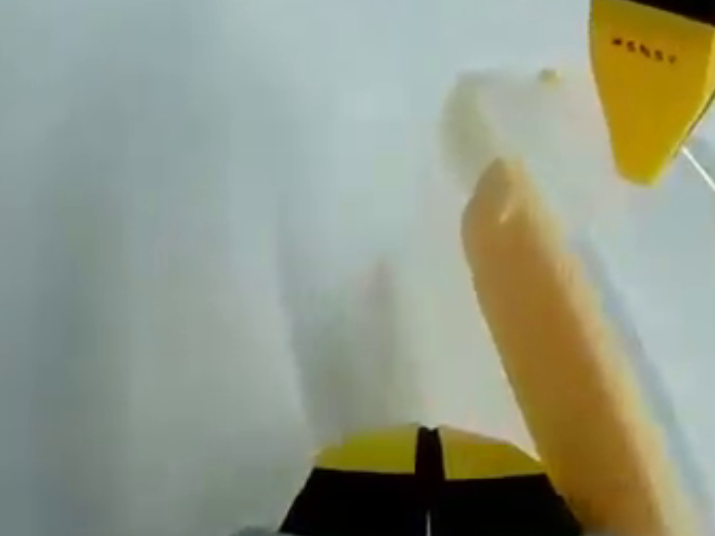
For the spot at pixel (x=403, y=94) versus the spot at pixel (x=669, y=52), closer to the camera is the spot at pixel (x=669, y=52).
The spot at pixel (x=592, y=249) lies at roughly 20 centimetres from the camera.
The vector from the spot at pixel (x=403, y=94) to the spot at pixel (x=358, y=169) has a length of 7 centimetres.
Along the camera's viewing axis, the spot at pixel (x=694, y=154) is 33 centimetres out.
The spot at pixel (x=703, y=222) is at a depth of 26 centimetres.
